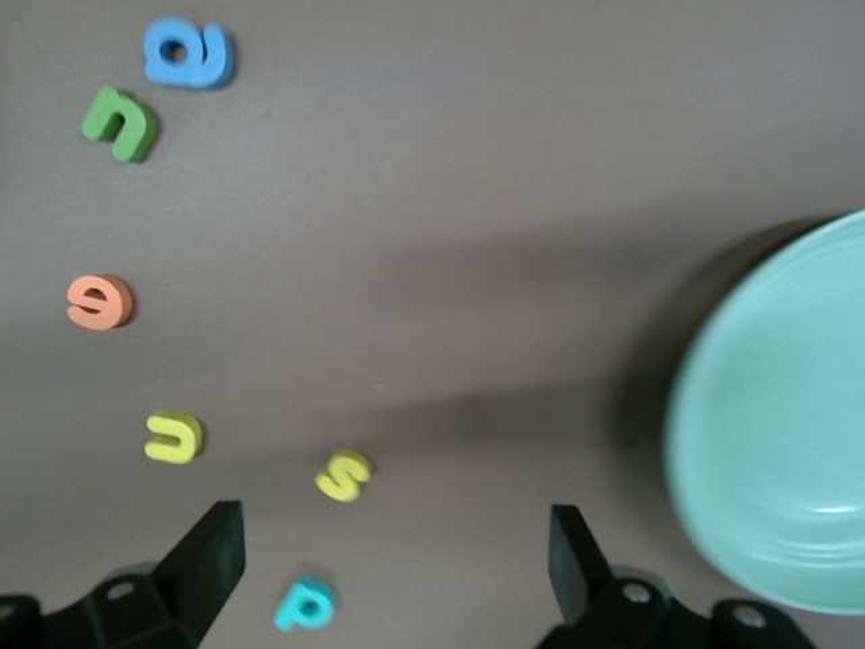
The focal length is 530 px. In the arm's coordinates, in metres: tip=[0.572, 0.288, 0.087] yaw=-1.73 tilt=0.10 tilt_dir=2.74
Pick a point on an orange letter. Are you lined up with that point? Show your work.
Orange letter: pixel (100, 298)
Going straight down, the gripper lands at: (416, 407)
Offset right in the picture ≈ -0.144 m
Offset up in the picture ≈ 0.058 m
Picture right, in the arm's axes = (cos(yaw), sin(yaw)) = (cos(-1.73), sin(-1.73)) = (-0.159, -0.987)
Picture up, in the arm's axes = (-sin(yaw), cos(yaw)) = (0.987, -0.159)
Move = offset right × picture right + offset up × picture up = -0.144 × (-0.159, -0.987) + 0.058 × (0.987, -0.159) = (0.080, 0.133) m
New position = tip + move = (0.572, 0.288) + (0.080, 0.133) = (0.652, 0.421) m
Length of the move = √(0.080² + 0.133²) = 0.155 m
Lined up (within 0.02 m)? 0.155 ≥ 0.02, so no
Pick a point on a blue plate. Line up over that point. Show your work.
Blue plate: pixel (764, 436)
Going straight down, the gripper lands at: (416, 407)
Offset right in the picture ≈ 0.168 m
Offset up in the picture ≈ -0.013 m
Picture right, in the arm's axes = (cos(yaw), sin(yaw)) = (cos(-1.73), sin(-1.73)) = (-0.159, -0.987)
Picture up, in the arm's axes = (-sin(yaw), cos(yaw)) = (0.987, -0.159)
Move = offset right × picture right + offset up × picture up = 0.168 × (-0.159, -0.987) + (-0.013) × (0.987, -0.159) = (-0.040, -0.164) m
New position = tip + move = (0.572, 0.288) + (-0.040, -0.164) = (0.532, 0.124) m
Length of the move = √((-0.040)² + (-0.164)²) = 0.169 m
Lined up before moving (within 0.02 m)? 0.169 ≥ 0.02, so no
